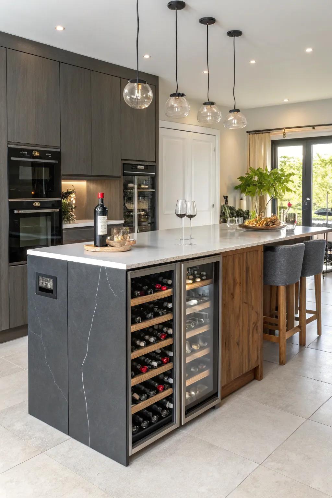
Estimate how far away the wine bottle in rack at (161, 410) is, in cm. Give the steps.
Edges: (153, 404), (167, 415)
True size: about 9.6 cm
Apparent size = sqrt((167 - 153)^2 + (415 - 404)^2) = 18 px
Focal length: about 430 px
Distance = focal length * true size / apparent size = 430 * 9.6 / 18 = 229.3 cm
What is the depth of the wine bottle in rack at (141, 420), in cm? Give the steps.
Edges: (132, 416), (148, 425)
True size: about 9.4 cm
Apparent size = sqrt((148 - 132)^2 + (425 - 416)^2) = 18 px
Distance = focal length * true size / apparent size = 430 * 9.4 / 18 = 224.6 cm
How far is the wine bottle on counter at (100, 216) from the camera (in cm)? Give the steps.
Edges: (101, 192), (100, 247)
True size: about 30.3 cm
Apparent size = sqrt((101 - 100)^2 + (247 - 192)^2) = 55 px
Distance = focal length * true size / apparent size = 430 * 30.3 / 55 = 236.9 cm
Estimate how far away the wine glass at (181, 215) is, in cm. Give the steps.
Edges: (181, 199), (180, 245)
True size: about 29.1 cm
Apparent size = sqrt((181 - 180)^2 + (245 - 199)^2) = 46 px
Distance = focal length * true size / apparent size = 430 * 29.1 / 46 = 272.0 cm
